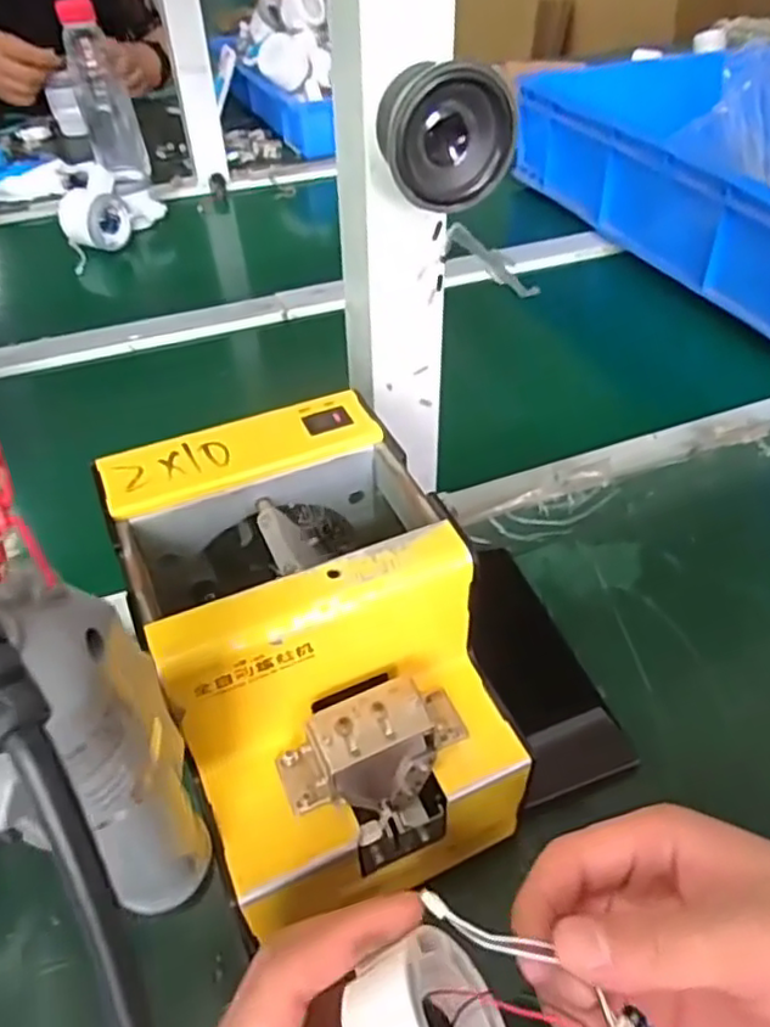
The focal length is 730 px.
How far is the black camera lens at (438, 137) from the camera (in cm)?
29.7
